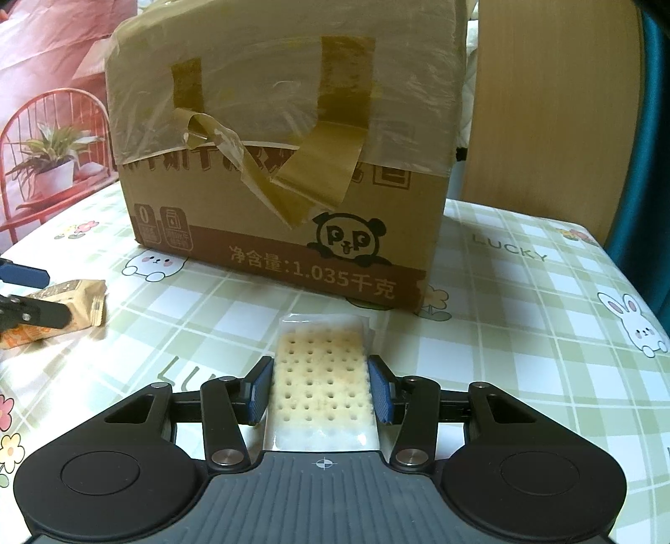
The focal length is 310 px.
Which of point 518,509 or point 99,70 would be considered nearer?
point 518,509

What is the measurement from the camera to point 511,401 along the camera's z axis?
76mm

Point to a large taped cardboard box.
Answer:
(285, 168)

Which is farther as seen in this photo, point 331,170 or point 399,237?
point 399,237

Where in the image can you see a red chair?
(46, 138)

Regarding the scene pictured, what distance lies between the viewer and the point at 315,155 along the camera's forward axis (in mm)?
135

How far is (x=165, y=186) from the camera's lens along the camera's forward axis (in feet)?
0.753

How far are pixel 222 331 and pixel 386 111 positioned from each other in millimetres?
166

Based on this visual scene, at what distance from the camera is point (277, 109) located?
16.0cm

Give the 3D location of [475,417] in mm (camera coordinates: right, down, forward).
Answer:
(41, 33, 71)

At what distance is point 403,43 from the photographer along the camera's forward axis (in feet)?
0.378

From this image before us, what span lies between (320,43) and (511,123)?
0.482 metres

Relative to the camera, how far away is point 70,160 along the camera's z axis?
2.219 ft

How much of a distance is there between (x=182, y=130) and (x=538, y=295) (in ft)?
1.049

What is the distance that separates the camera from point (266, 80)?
15.1 centimetres

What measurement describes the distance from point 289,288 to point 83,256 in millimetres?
263

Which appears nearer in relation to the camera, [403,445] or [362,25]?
[403,445]

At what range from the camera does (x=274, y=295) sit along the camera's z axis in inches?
8.99

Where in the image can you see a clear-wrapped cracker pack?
[321,377]

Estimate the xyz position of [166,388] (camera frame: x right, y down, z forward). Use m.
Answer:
(-0.047, 0.029, 0.085)
